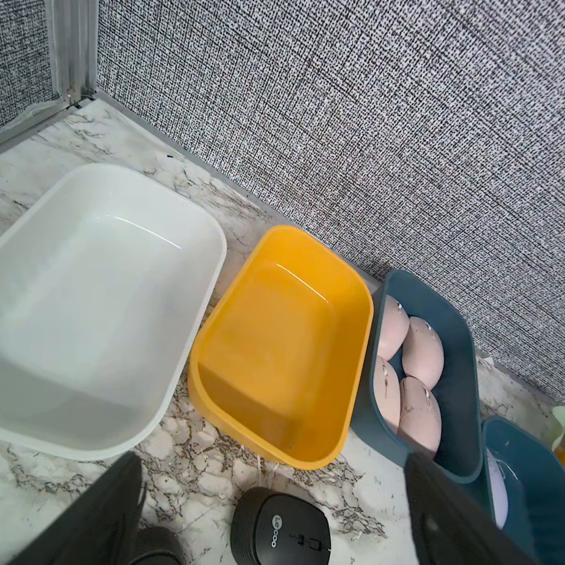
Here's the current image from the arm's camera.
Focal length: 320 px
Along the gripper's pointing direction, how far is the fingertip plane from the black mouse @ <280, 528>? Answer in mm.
Still 85 mm.
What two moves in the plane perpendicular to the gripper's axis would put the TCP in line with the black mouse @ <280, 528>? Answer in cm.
Move 1.1 cm to the right and 19.3 cm down.
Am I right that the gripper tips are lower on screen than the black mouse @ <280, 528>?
No.
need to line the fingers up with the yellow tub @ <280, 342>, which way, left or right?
Pretty sure it's right.
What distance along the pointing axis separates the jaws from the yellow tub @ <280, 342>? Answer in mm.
Around 247 mm to go.
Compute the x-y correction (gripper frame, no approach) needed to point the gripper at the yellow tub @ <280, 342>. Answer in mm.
The alignment correction needed for the yellow tub @ <280, 342> in the gripper frame is 17 mm to the right and 137 mm down.
